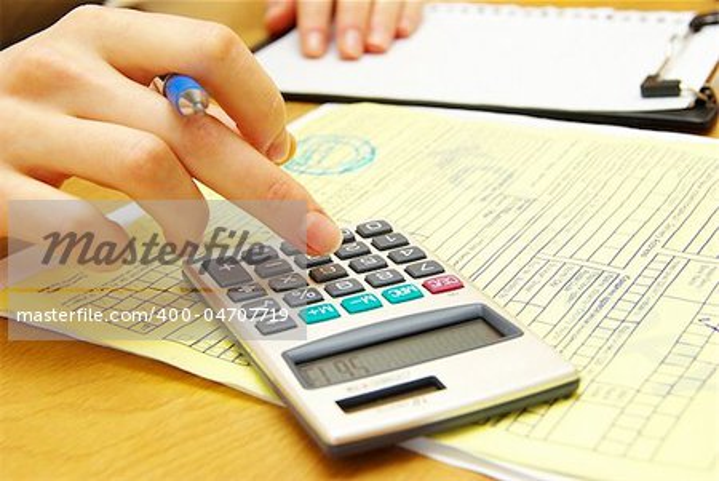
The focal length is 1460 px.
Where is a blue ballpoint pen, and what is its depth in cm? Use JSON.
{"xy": [186, 95], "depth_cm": 50.4}
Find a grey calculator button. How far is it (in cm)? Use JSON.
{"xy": [227, 272], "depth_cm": 51.8}
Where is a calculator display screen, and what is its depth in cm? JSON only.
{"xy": [397, 353], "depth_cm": 47.0}
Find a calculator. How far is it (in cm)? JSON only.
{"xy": [376, 339], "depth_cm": 47.7}
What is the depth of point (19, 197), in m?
0.523
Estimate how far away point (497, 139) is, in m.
0.659
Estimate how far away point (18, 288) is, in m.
0.545
